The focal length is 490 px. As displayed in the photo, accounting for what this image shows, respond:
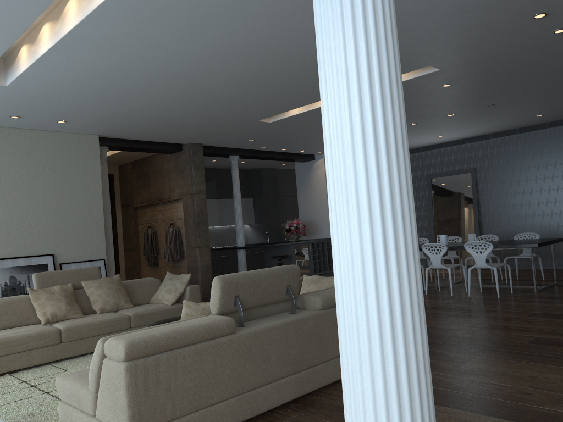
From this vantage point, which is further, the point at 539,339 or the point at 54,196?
the point at 54,196

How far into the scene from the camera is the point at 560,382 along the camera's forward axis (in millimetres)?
3398

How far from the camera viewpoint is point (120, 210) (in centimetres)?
1118

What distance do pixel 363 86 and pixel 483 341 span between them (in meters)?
4.40

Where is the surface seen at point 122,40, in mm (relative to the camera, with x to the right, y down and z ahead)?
(-1405, -1507, 4305)

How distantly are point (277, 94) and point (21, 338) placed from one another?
4.09m

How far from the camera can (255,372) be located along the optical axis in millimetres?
3121

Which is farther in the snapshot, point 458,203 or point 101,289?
point 458,203

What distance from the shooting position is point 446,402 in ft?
10.5

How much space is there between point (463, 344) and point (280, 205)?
957cm

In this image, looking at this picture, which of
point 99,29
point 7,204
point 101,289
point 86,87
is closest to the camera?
point 99,29

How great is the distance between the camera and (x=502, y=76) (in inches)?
252

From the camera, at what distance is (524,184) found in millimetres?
10366

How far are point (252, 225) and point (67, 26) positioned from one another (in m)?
10.0

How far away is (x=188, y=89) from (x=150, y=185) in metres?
4.77

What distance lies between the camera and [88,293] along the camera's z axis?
232 inches

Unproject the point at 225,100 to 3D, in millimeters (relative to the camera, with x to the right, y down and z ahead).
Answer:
(-748, -1471, 6473)

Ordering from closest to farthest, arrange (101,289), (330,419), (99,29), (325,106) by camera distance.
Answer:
(325,106)
(330,419)
(99,29)
(101,289)

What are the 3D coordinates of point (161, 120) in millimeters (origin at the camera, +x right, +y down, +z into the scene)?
(-1782, -1356, 7268)

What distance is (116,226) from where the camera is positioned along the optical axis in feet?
36.3

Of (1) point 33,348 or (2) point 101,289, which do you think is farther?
(2) point 101,289

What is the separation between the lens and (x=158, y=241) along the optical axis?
1028 centimetres

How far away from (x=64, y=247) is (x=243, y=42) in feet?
15.1
